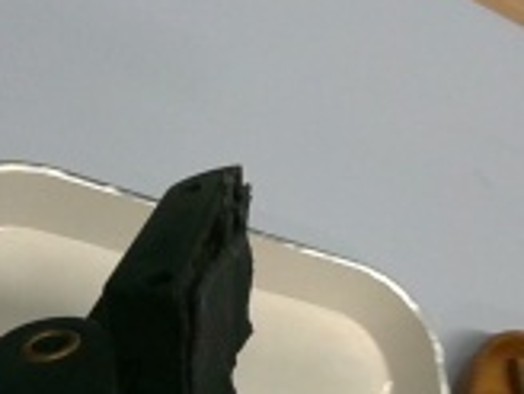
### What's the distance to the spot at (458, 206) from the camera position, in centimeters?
~28.4cm.

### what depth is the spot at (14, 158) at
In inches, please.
~7.9in.

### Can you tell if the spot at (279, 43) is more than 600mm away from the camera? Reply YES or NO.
NO.

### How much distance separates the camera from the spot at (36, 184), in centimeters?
~17.9cm.

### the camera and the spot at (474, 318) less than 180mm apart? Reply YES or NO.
NO.

